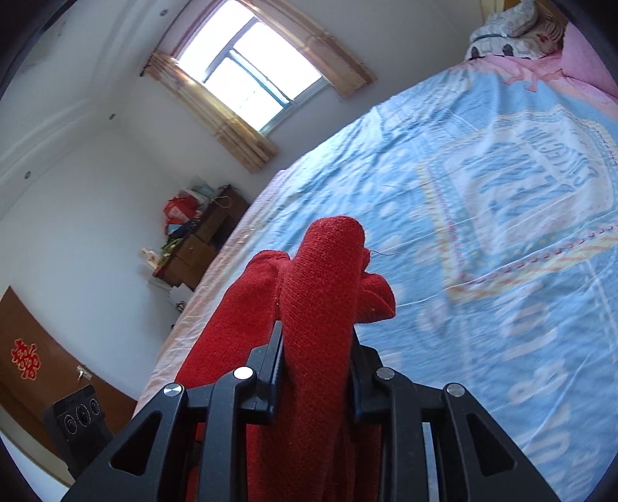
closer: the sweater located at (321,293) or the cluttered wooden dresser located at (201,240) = sweater
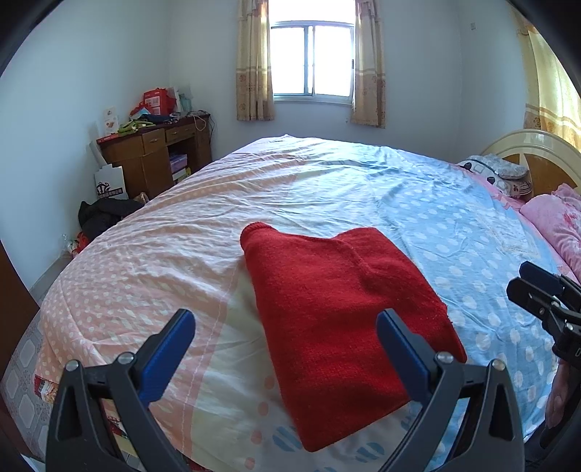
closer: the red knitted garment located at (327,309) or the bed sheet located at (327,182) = red knitted garment
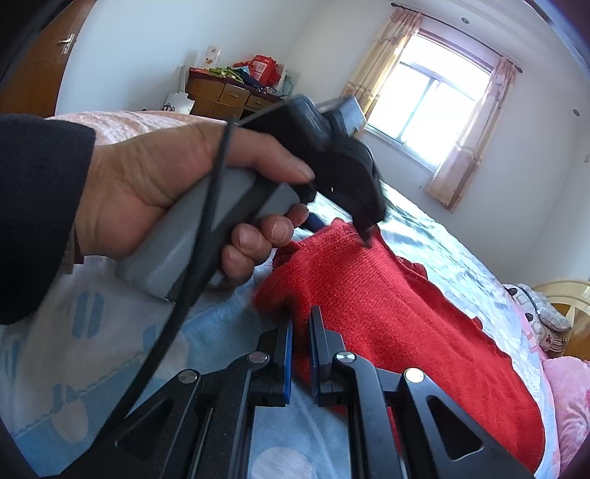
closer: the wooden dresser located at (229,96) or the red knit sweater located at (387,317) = red knit sweater
